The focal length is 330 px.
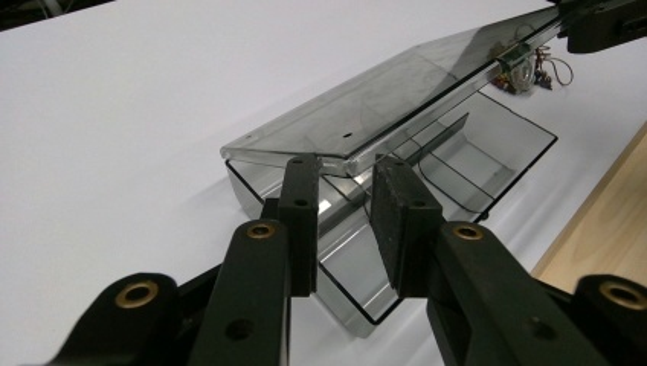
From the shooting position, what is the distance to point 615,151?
27.6 cm

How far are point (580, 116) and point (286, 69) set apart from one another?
279mm

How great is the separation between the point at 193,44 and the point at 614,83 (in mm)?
436

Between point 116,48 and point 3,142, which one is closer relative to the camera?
point 3,142

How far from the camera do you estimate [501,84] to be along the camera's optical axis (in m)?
0.320

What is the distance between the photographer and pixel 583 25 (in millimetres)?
171

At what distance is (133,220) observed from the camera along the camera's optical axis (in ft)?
0.719

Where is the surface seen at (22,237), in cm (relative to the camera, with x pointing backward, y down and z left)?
(-20.8, 3.4, 19.1)

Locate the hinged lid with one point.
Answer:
(366, 102)

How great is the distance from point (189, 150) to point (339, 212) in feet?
0.437

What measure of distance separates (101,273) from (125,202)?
51 millimetres

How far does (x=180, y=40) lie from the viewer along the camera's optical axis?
1.143 ft

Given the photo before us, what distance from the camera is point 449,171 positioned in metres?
0.230

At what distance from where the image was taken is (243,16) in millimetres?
385

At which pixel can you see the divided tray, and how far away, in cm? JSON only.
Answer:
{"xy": [473, 156], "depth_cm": 26.7}

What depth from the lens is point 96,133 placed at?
0.264 m

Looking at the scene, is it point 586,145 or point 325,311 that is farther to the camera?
point 586,145

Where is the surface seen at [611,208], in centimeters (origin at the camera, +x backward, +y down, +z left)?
(-26.3, 2.0, -23.0)

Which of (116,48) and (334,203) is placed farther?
(116,48)
